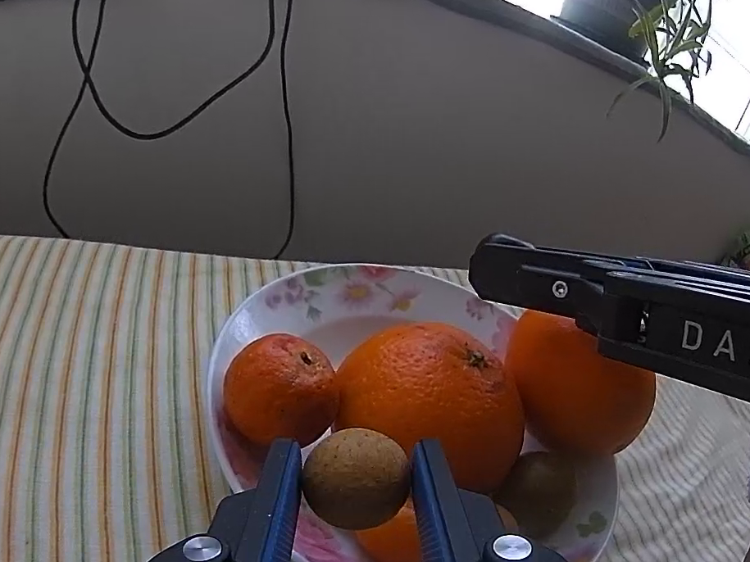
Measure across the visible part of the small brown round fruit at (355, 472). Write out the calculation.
Real size: about 2.2 cm
Endpoints: (355, 428), (355, 529)
Apparent size = 529 - 428 = 101 px
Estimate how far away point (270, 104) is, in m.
0.398
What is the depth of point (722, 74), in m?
1.310
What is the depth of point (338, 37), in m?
0.371
